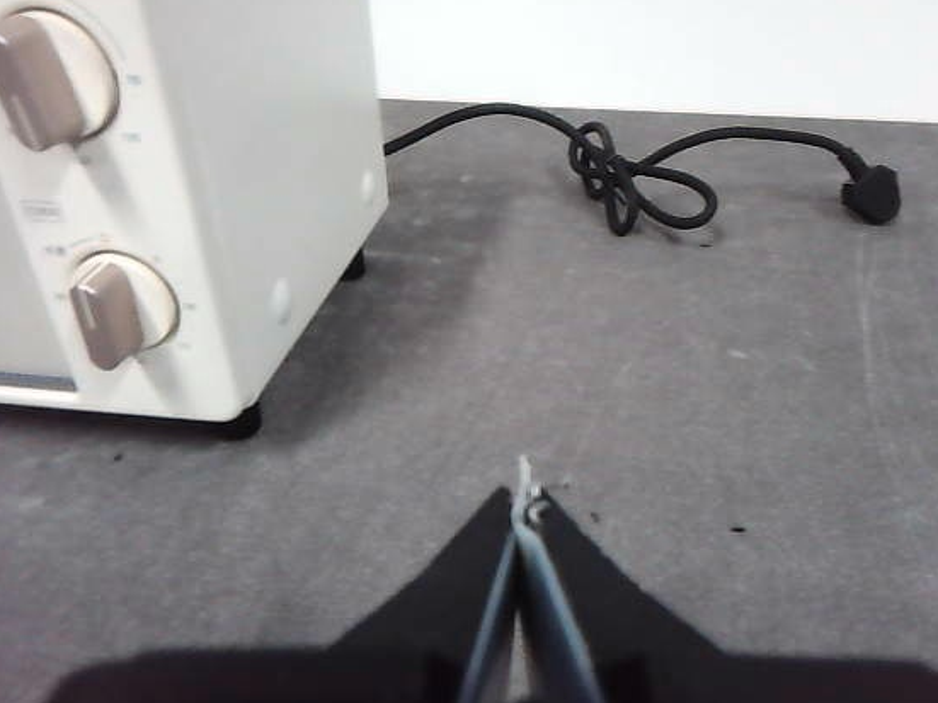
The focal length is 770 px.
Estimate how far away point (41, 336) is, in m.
0.283
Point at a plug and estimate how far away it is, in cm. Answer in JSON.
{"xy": [870, 196], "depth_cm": 50.2}
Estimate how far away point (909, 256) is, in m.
0.477
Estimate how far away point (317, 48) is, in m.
0.325
